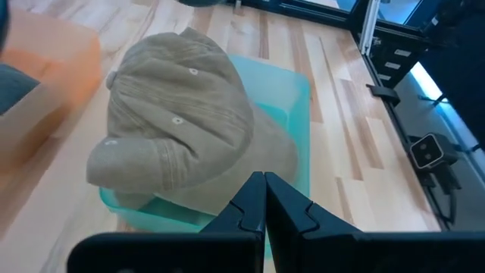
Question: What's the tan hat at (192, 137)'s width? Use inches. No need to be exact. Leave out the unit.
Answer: 8

